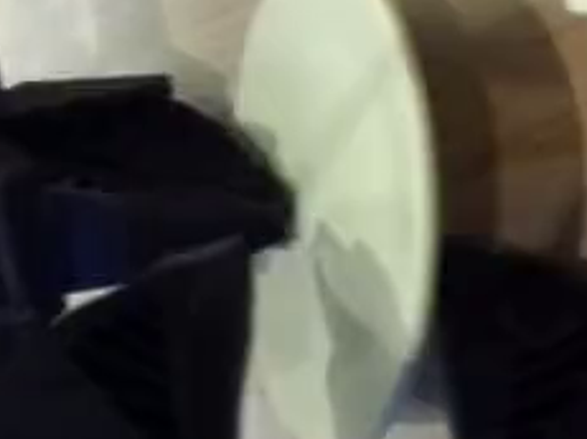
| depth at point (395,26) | 17.6 centimeters |
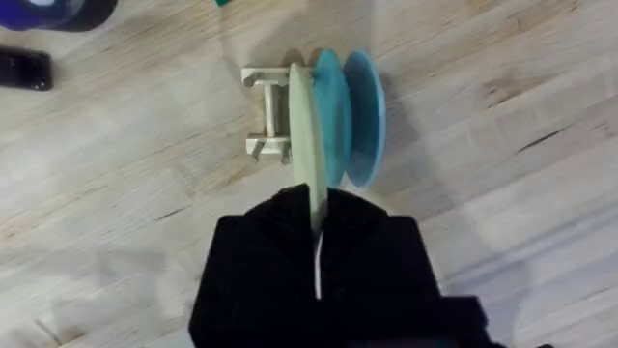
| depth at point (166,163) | 36.8 centimeters |
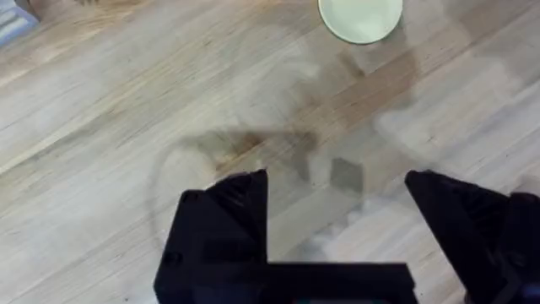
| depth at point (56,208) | 38.0 centimeters |
